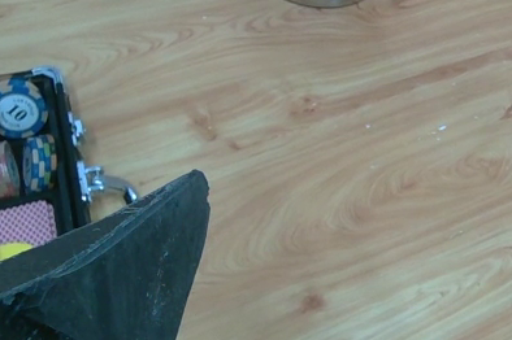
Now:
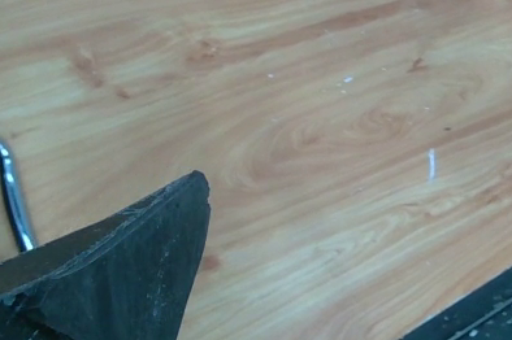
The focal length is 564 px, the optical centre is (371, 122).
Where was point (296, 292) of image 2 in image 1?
[401, 334]
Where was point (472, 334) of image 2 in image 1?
out of view
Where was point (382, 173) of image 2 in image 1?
[482, 216]
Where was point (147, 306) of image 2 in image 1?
on the gripper
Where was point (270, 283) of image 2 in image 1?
[375, 324]
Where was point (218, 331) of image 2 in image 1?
out of view
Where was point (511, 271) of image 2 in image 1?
out of view
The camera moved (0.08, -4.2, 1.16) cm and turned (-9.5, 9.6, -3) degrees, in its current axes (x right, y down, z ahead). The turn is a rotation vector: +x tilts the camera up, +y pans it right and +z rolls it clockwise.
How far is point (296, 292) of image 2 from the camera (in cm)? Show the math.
Same point in image 1: (401, 334)
Lens distortion: small
Without the rotation = (401, 334) rotated by (9.5, -9.6, 3) degrees = (298, 232)
Shift in y = 232 - 292 = -60 px
Pixels from centre = 232 - 122 = 110 px
Depth = (focal length · move down - pixels from centre · move ahead) / shift = (564 · (-4.2) - 110 · 1.16) / (-60) = (-2368.8 - 127.6) / (-60) = -2496.4 / (-60) = 41.6 cm
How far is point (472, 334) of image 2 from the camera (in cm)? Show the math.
Same point in image 1: out of view, so can't triangulate
Depth ≈ 46.0 cm
